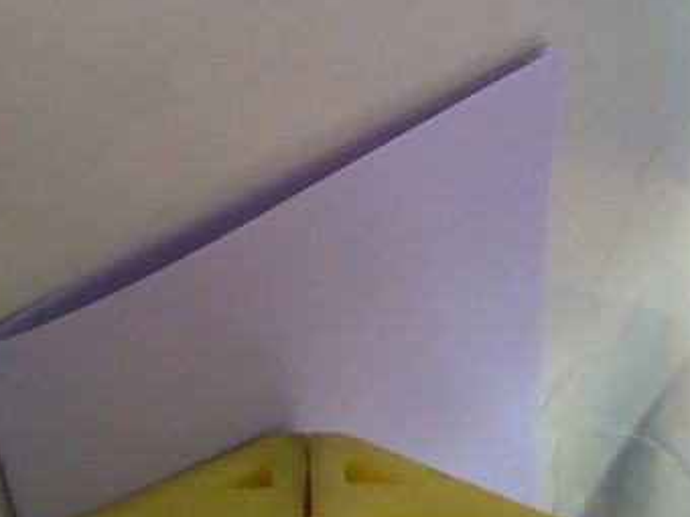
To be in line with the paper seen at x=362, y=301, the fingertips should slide 0.7 cm to the right.
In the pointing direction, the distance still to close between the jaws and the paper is 1.5 cm.
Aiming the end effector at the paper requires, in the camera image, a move up.
